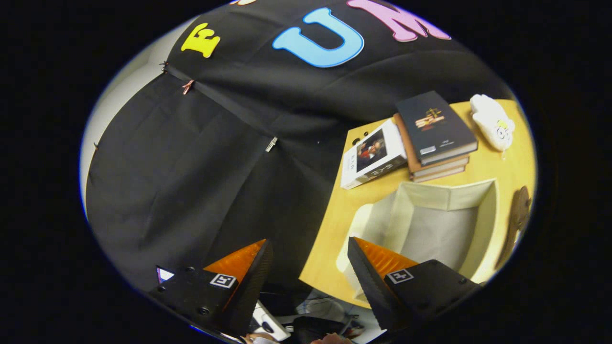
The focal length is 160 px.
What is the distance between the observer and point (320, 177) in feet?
3.70

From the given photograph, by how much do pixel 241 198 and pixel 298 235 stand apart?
0.44 metres

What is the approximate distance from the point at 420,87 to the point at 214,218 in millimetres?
1207

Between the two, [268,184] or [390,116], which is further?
[268,184]

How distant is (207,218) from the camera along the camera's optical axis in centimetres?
63.9

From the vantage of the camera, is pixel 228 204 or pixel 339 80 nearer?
pixel 339 80

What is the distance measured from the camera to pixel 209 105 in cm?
68.3

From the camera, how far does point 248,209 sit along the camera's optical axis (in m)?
0.79

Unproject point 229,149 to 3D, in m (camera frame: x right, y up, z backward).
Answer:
(-0.443, 0.179, -0.769)

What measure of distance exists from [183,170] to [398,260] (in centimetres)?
86.0

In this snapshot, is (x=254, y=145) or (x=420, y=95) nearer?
(x=420, y=95)

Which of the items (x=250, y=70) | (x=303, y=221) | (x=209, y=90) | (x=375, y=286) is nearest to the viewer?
(x=375, y=286)

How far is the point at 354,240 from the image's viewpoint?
0.13m

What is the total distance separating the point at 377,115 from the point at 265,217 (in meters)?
0.87

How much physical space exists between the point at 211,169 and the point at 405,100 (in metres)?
0.93

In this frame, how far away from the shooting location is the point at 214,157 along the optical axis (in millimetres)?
713

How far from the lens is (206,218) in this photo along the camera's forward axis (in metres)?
0.64

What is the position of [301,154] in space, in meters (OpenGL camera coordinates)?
(-0.057, 0.182, -1.037)

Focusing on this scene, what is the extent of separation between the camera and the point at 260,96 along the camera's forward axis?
680 mm

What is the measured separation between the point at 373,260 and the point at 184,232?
32.69 inches

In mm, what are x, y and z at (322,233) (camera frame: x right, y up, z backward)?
(50, -266, -614)

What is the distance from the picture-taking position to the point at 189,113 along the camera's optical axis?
60.3cm

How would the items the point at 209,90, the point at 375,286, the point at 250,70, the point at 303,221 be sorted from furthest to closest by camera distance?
the point at 303,221 > the point at 209,90 > the point at 250,70 > the point at 375,286
